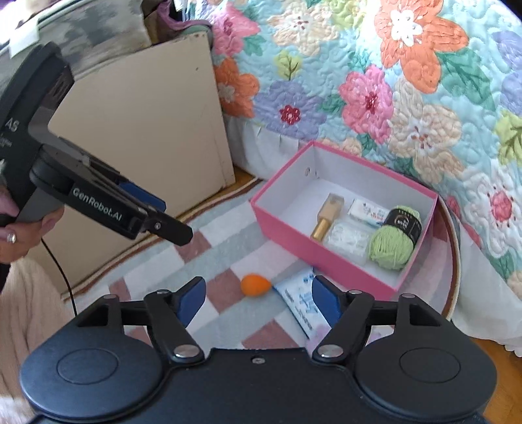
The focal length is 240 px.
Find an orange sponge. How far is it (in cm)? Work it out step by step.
Location: (255, 284)
Endpoints: (240, 285), (271, 285)
Span in pixels = 271 - 240 = 31 px
Real span: about 5.3 cm
Distance from the camera = focal length * real span / span in pixels = 240 * 5.3 / 31 = 41.0 cm
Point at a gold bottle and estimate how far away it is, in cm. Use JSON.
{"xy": [326, 217], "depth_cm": 45.1}
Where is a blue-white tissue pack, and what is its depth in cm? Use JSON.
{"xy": [302, 302], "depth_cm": 37.8}
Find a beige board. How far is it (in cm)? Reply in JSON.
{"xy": [147, 130], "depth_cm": 39.5}
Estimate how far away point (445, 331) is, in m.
0.054
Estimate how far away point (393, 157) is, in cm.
37.6
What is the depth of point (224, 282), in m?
0.433
